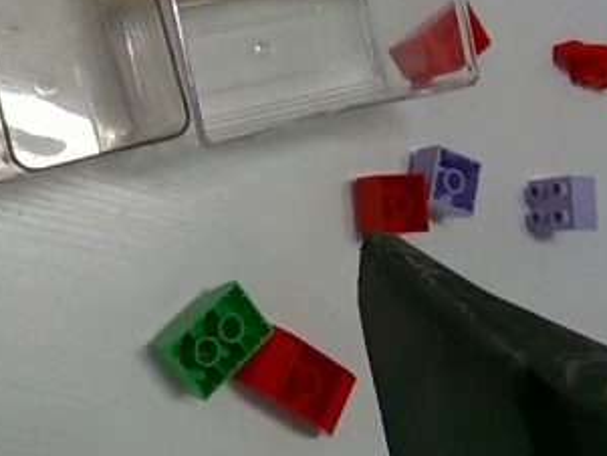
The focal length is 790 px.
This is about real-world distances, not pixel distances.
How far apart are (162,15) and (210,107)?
84mm

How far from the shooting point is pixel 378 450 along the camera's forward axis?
0.444 meters

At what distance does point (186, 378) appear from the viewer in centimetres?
36.1

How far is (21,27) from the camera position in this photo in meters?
0.346

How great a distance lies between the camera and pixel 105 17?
0.369 meters

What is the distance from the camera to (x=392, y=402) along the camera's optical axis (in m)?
0.135

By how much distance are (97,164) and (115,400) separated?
110 millimetres

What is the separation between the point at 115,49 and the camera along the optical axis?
14.62 inches

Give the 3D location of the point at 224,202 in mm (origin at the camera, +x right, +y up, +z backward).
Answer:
(-40, 13, -401)

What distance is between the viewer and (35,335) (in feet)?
1.134

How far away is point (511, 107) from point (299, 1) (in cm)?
16.0

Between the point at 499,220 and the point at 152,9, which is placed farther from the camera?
the point at 499,220

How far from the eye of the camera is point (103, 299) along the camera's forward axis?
364 mm

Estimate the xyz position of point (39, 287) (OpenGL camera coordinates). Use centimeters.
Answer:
(-11.9, -2.7, -34.8)

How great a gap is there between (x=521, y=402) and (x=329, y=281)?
346 mm

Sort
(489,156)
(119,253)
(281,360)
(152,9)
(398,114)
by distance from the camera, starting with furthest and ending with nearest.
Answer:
(489,156) > (398,114) > (281,360) > (119,253) > (152,9)

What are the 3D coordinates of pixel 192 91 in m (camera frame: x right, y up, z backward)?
(-0.046, 0.057, -0.325)

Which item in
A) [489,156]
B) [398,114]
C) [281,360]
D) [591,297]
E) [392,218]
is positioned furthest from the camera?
[591,297]

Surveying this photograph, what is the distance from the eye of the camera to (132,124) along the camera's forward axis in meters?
0.375

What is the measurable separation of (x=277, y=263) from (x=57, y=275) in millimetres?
116

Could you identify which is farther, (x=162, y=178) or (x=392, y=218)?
(x=392, y=218)

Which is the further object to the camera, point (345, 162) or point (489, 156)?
point (489, 156)

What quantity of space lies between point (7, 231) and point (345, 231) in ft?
0.601
